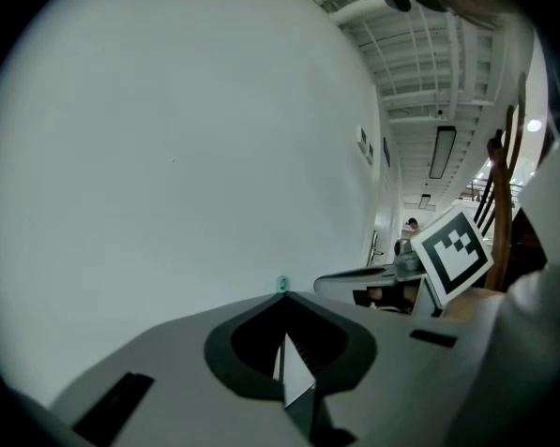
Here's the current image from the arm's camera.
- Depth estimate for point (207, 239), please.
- 0.166 metres
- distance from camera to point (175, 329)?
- 0.051 metres
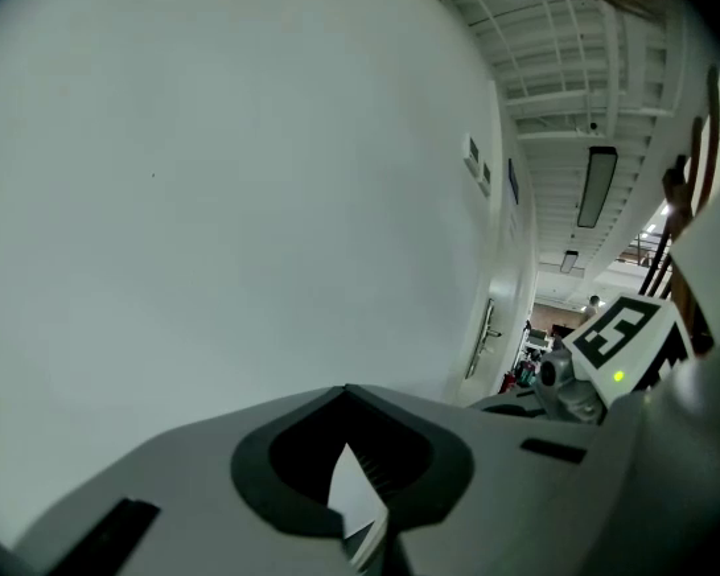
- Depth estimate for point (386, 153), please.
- 0.255 metres
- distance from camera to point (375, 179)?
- 0.250 metres
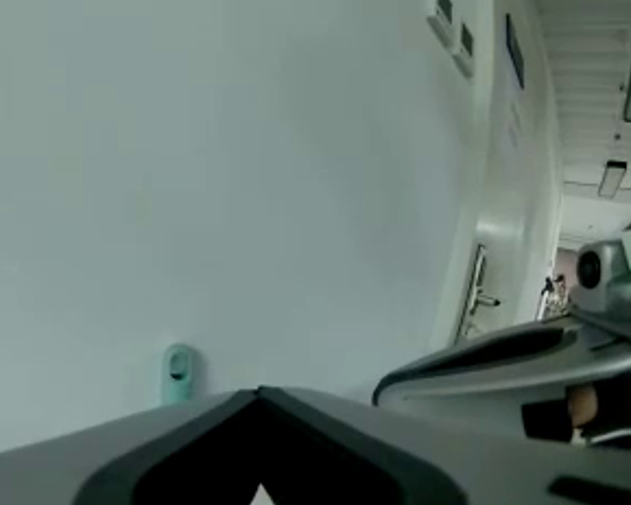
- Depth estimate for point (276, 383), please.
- 0.326 metres
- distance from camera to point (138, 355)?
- 0.205 metres
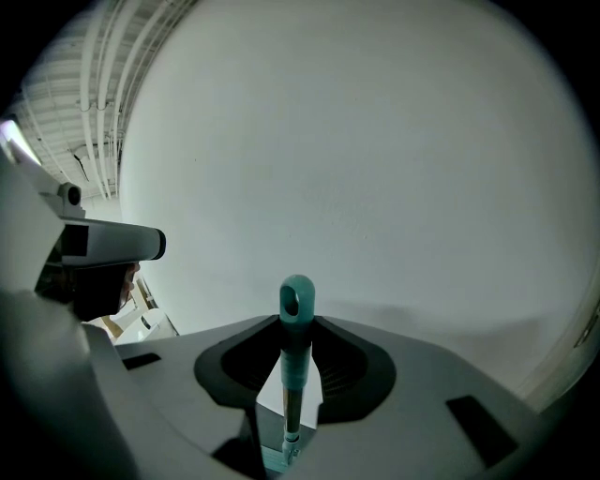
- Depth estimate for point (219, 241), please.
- 0.192 metres
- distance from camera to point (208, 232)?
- 0.199 metres
